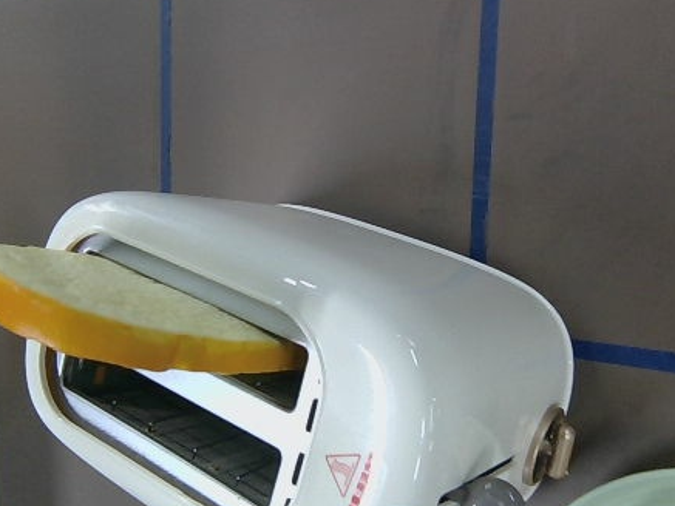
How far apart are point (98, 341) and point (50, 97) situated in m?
0.43

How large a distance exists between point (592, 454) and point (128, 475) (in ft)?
0.75

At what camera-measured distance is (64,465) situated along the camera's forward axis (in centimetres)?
62.1

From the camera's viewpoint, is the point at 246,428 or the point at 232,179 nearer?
the point at 246,428

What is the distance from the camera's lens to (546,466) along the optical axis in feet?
1.08

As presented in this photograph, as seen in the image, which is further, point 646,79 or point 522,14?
point 522,14

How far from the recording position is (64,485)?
623 millimetres

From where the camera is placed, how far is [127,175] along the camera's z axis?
551 mm

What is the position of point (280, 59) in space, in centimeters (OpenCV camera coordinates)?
(-3.6, -12.3, 46.4)

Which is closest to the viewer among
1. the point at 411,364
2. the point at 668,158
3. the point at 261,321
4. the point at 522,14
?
the point at 411,364

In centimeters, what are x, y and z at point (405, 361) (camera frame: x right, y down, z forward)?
(2.2, 3.6, 23.4)

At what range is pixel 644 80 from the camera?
34.1cm

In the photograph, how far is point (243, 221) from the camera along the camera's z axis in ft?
0.99

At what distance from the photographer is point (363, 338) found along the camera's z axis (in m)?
0.24

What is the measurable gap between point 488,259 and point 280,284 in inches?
6.42

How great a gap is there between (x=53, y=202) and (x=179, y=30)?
192mm

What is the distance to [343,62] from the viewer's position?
438mm

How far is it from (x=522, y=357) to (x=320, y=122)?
0.715 ft

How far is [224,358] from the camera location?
0.826 ft

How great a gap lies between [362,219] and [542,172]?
11.4 cm

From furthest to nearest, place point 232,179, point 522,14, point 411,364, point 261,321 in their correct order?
1. point 232,179
2. point 522,14
3. point 261,321
4. point 411,364

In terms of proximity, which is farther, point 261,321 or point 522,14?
point 522,14

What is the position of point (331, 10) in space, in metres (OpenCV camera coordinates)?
(-0.003, -0.147, 0.441)
